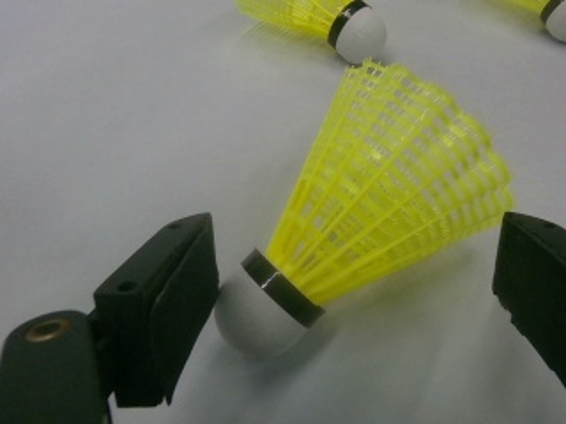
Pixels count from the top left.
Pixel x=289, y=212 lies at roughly 105 millimetres from the camera.
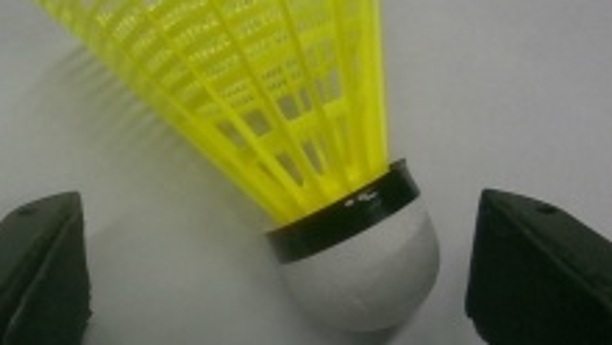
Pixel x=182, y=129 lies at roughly 99 millimetres from the camera.
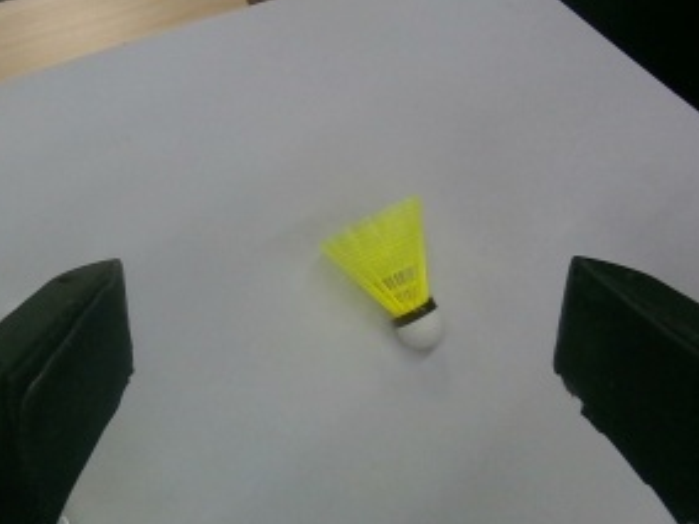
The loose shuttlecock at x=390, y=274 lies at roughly 295 millimetres from the camera.
